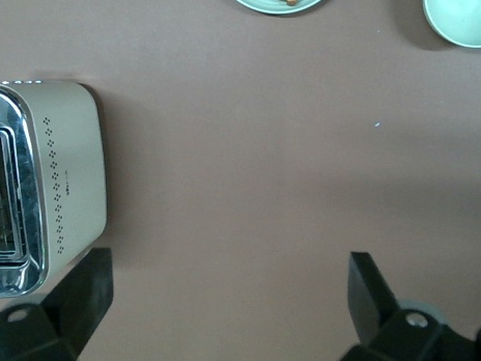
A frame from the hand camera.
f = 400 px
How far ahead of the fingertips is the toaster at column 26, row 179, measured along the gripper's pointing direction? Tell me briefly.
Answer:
28.5 cm forward.
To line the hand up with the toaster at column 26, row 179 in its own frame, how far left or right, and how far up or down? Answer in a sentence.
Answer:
The gripper should go 25.0 cm to the left and 2.9 cm down.
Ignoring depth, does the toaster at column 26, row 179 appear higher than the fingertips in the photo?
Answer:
Yes.
